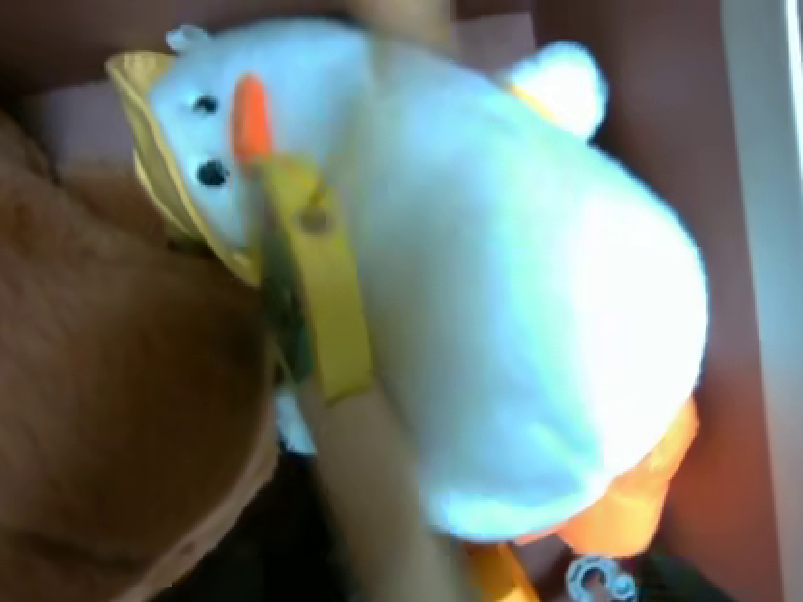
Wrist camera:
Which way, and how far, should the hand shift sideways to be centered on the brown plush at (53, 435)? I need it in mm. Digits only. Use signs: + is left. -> 55
